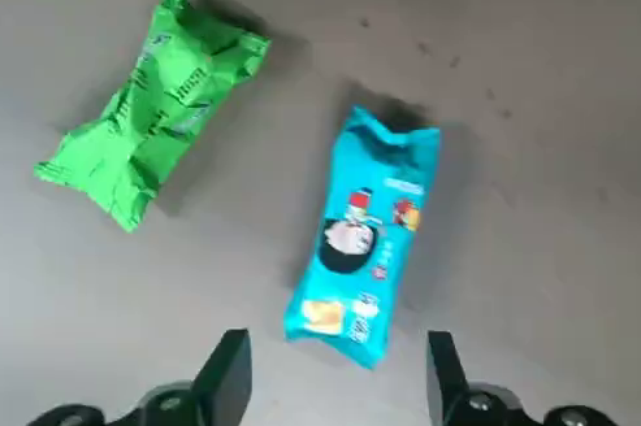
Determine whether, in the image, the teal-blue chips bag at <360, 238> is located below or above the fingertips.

above

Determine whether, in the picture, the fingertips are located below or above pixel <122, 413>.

above

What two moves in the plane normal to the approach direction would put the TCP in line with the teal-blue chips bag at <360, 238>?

4 mm right, then 10 mm up

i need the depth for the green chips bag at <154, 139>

244 mm

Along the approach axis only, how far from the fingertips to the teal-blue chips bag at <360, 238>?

101 mm

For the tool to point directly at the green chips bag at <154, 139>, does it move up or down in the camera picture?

up

